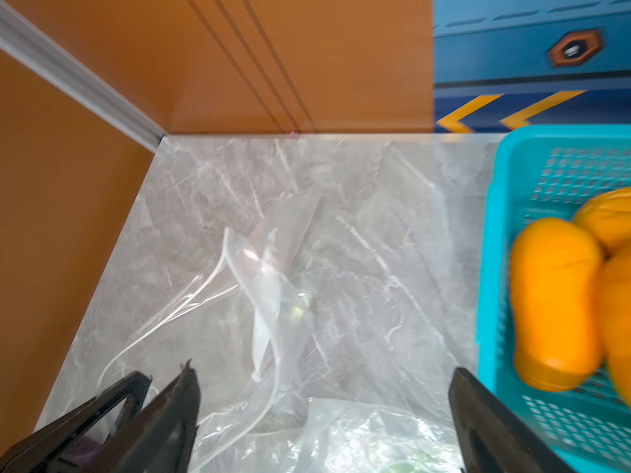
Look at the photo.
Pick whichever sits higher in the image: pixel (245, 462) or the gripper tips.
the gripper tips
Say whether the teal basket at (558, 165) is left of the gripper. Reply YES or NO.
NO
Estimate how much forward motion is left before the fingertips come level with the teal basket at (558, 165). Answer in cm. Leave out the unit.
22.7
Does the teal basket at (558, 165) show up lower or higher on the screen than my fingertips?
higher
